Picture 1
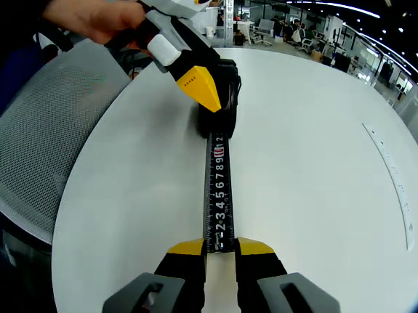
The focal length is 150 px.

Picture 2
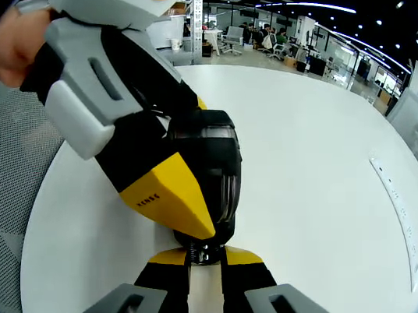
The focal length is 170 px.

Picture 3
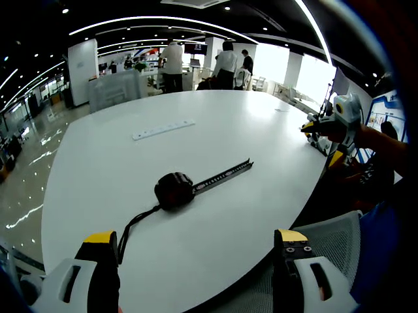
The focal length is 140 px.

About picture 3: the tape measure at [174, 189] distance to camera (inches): 11
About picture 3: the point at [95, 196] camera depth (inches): 12
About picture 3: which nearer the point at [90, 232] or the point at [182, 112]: point at [90, 232]
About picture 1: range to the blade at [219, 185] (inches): 5
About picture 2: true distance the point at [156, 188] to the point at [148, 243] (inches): 4
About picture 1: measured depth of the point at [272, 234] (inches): 5
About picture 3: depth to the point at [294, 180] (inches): 16
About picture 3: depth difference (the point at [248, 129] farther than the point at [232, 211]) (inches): 13
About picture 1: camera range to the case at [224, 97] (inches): 6
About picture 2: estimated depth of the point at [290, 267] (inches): 4
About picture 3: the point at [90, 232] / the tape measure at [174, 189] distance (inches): 10
